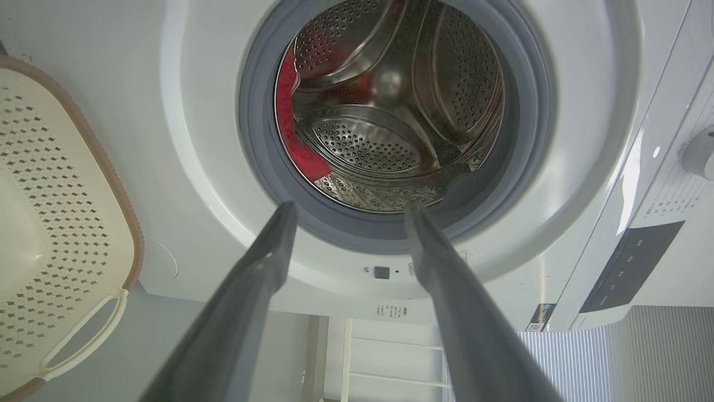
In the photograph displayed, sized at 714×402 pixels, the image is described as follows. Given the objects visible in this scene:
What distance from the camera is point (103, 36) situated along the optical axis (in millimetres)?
279

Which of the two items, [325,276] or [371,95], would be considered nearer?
[325,276]

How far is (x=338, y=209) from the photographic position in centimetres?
43.8

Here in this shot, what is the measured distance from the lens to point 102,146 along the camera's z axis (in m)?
0.351

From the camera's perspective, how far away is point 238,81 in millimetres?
307

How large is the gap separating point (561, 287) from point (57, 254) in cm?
70.5

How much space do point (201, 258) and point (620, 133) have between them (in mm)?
562

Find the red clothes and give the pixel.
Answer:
(286, 111)

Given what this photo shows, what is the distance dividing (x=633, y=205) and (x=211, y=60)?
0.502 metres

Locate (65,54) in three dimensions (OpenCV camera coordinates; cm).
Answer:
(-33.4, -16.1, 29.5)

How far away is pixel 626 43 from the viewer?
0.227 meters

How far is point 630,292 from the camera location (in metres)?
0.373

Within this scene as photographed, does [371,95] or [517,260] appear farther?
[371,95]

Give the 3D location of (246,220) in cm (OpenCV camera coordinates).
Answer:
(-16.1, 4.0, 40.6)

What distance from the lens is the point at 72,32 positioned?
0.924 feet

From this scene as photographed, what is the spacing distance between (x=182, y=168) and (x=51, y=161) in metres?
0.155

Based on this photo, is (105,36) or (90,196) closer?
(105,36)

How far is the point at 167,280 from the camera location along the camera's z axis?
1.574ft
